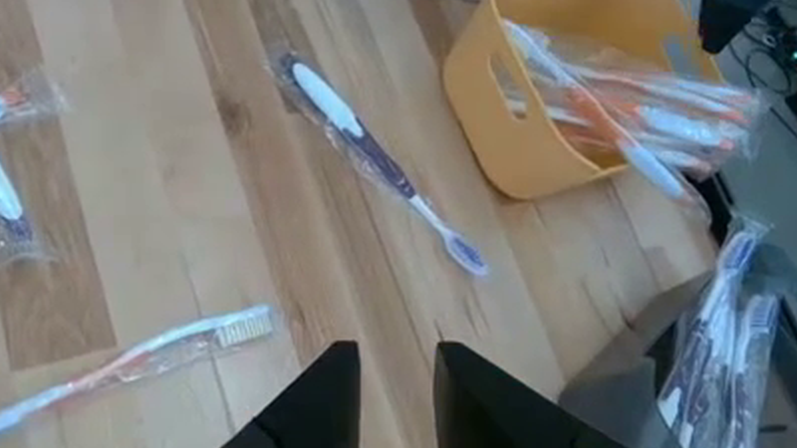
What is the forward (approach-axis) distance from the jaw tips to the toothbrush at (329, 104)? (in cm) Answer in JSON.
=> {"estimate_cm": 31.6}
How far to the left or right of where the gripper is pointing is the toothbrush at (329, 104)? (in cm) Answer in JSON. Positive means right.
=> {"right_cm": -1.7}
